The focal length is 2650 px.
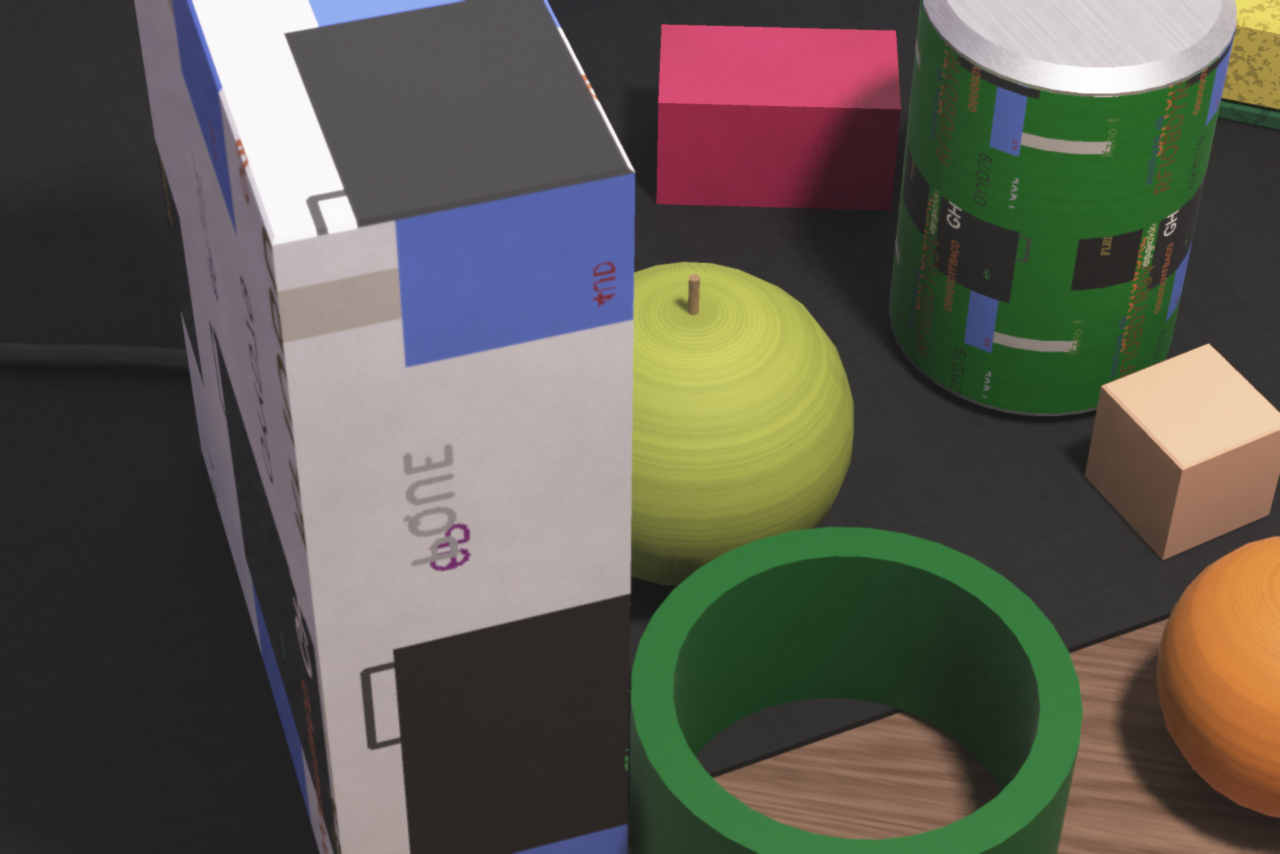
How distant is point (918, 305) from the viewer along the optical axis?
0.670 m

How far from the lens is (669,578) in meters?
0.609

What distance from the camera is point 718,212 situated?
0.733 meters

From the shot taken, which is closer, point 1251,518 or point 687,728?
point 687,728

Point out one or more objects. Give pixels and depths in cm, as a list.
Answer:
- block [777,117]: 71.3 cm

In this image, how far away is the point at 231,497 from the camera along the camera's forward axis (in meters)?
0.602

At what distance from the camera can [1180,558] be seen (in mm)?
641

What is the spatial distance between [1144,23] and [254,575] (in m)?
0.239

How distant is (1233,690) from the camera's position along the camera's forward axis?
0.556 m

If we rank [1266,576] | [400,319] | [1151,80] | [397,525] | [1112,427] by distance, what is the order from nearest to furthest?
[400,319] → [397,525] → [1266,576] → [1151,80] → [1112,427]

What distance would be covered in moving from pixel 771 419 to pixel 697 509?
2.6cm

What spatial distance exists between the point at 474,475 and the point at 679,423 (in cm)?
12.8

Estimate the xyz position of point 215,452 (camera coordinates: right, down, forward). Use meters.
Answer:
(-0.099, 0.006, 0.620)

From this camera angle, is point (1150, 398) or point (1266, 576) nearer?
point (1266, 576)

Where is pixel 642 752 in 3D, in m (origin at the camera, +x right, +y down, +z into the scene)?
(0.001, 0.066, 0.539)

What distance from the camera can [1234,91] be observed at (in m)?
0.756

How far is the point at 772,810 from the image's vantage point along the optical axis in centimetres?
58.8

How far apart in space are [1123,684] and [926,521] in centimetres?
6.5
